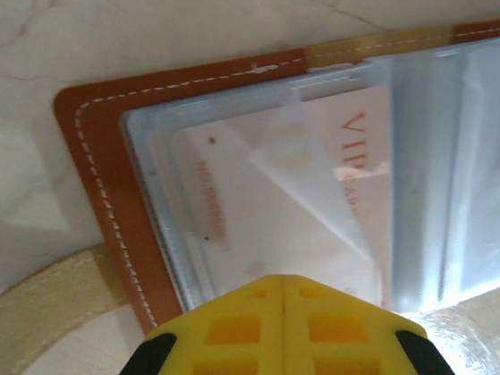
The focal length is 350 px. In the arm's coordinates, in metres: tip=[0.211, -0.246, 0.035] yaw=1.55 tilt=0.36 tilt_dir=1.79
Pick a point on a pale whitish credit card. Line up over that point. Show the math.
Pale whitish credit card: at (268, 214)
Spot straight below the gripper: (274, 275)
Offset right in the image ≈ -0.001 m
Offset up in the image ≈ 0.020 m
Image right, in the arm's axes = (cos(yaw), sin(yaw)) = (cos(1.55), sin(1.55)) = (0.021, 1.000)
Image up, in the arm's axes = (-sin(yaw), cos(yaw)) = (-1.000, 0.021)
Move = offset right * image right + offset up * image up = -0.001 * (0.021, 1.000) + 0.020 * (-1.000, 0.021) = (-0.020, -0.001) m
Target = tip + move = (0.211, -0.246) + (-0.020, -0.001) = (0.191, -0.247) m
Distance to move = sqrt((-0.020)^2 + (-0.001)^2) = 0.02002 m
Lined up before the move (within 0.02 m)? 0.02002 >= 0.02, so no
